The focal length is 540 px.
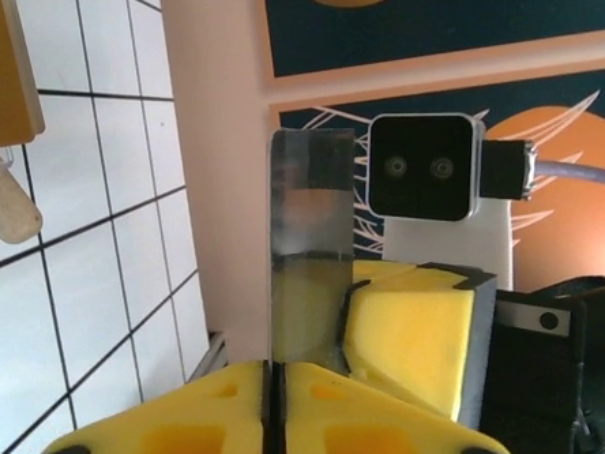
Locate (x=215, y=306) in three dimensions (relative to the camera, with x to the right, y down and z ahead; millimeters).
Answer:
(-112, 101, 695)

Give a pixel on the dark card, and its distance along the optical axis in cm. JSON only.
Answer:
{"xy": [309, 256], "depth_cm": 10.7}

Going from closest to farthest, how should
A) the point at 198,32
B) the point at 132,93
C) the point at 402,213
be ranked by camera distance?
the point at 402,213
the point at 132,93
the point at 198,32

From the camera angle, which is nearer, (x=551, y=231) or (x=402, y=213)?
(x=402, y=213)

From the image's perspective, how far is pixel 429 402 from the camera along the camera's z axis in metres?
0.136

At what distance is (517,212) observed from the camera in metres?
0.632

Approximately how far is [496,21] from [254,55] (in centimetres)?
28.1

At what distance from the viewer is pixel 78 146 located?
0.390 meters

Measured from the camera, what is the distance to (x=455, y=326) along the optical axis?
14.1cm

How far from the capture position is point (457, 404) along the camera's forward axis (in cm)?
13.8

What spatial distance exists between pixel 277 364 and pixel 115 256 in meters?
0.377

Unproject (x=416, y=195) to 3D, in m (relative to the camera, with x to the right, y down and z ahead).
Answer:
(0.044, -0.013, 0.215)

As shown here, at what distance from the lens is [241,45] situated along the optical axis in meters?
0.636

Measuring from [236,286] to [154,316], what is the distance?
193 mm

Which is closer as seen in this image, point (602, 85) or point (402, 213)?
point (402, 213)

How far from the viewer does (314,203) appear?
104 millimetres

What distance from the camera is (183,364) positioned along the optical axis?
0.570 m

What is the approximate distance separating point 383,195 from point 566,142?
48.9 centimetres
